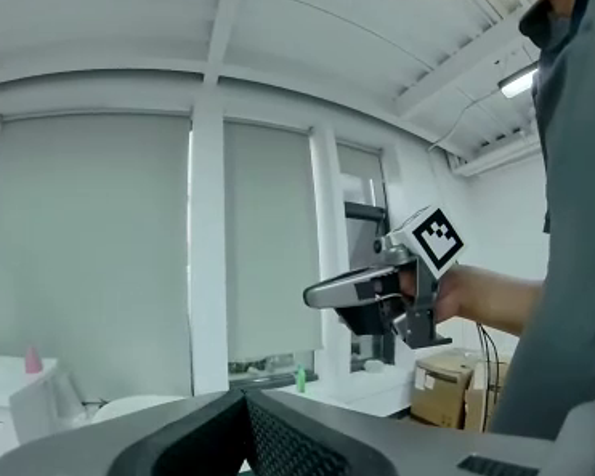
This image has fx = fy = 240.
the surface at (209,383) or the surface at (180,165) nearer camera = the surface at (209,383)
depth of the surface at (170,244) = 1.42 m
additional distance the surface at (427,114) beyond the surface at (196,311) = 1.07 m
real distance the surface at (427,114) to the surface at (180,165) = 2.37 m
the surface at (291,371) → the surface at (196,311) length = 1.03 m
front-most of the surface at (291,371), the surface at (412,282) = the surface at (412,282)
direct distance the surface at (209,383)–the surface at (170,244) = 0.92 m
